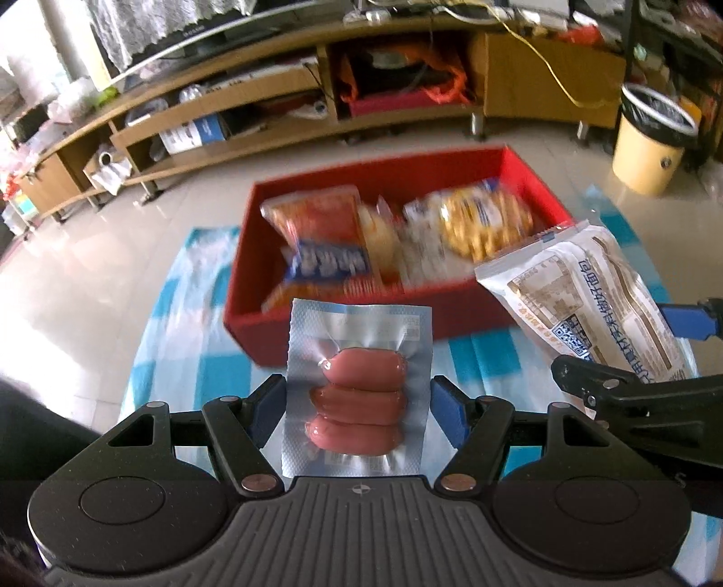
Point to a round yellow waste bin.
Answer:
(651,140)

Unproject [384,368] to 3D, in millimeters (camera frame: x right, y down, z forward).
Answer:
(10, 27, 143)

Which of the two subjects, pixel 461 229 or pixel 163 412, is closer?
pixel 163 412

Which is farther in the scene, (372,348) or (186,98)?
(186,98)

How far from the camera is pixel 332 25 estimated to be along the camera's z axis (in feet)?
2.196

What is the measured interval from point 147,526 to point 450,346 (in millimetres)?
244

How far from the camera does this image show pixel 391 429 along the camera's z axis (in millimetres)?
140

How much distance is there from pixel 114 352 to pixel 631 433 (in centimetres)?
89.1

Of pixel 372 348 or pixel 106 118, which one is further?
pixel 106 118

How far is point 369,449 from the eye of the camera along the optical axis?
0.446ft

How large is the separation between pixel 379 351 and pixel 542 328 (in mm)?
77

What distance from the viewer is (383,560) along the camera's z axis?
4.1 cm

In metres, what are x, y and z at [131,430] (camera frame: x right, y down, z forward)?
(-0.063, 0.034, 0.072)

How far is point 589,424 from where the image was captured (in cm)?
7.4

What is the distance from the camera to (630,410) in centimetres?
8.6

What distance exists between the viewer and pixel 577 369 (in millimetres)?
124

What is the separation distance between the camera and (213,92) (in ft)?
2.229

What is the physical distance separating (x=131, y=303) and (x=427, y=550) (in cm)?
91.8
